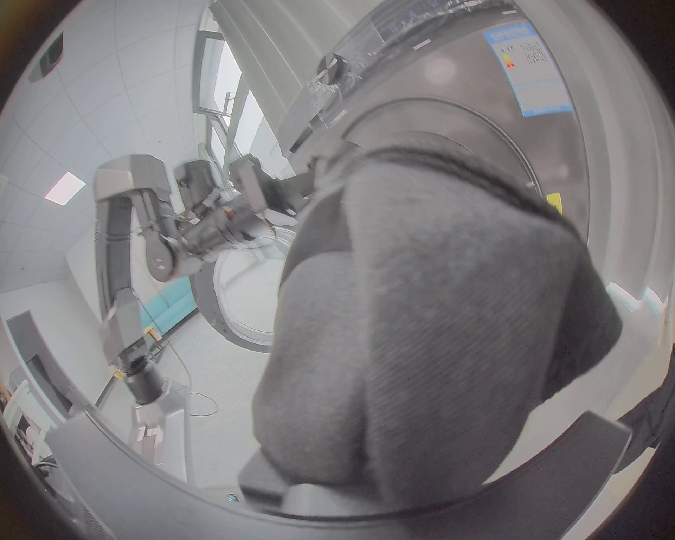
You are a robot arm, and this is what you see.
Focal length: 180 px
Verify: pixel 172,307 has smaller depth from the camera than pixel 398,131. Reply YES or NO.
NO
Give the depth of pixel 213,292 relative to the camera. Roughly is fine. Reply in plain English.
Around 42 centimetres.
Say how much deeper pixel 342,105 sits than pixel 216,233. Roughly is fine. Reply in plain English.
Something like 7 centimetres.
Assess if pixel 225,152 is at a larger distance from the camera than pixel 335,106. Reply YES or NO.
YES
